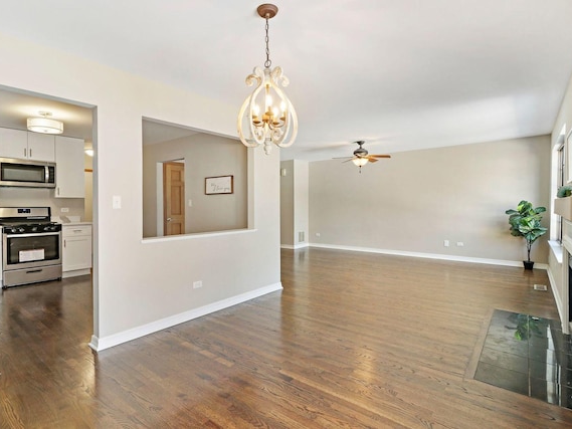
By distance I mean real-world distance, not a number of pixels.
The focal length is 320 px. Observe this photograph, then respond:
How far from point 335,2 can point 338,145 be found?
195 inches

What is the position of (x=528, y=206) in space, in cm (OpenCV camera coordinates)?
(429, -14, 583)

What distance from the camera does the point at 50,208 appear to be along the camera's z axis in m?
5.65

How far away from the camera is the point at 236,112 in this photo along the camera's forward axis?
4.13m

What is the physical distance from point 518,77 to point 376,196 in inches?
199

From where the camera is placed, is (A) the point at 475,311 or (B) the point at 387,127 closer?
(A) the point at 475,311

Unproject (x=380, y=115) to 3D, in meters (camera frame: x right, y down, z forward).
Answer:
(1.31, -1.39, 4.51)

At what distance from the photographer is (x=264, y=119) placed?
2.22m

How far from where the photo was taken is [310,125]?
504 cm

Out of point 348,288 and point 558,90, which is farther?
point 348,288

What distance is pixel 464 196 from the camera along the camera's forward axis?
6974 millimetres

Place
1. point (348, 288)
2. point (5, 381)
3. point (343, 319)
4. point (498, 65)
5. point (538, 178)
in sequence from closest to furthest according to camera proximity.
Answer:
point (5, 381) < point (498, 65) < point (343, 319) < point (348, 288) < point (538, 178)

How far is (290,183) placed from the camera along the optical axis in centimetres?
899

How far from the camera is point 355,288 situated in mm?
4819

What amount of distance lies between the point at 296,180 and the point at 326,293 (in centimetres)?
491

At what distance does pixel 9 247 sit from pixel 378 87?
18.3 feet

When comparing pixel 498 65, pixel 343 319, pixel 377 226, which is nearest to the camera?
pixel 498 65

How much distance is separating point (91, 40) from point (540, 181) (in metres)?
7.35

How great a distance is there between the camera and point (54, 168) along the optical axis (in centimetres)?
536

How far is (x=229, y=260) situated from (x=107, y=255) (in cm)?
152

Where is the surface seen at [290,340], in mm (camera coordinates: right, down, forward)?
(34, 1180, 3007)

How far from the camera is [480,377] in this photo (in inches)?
95.0
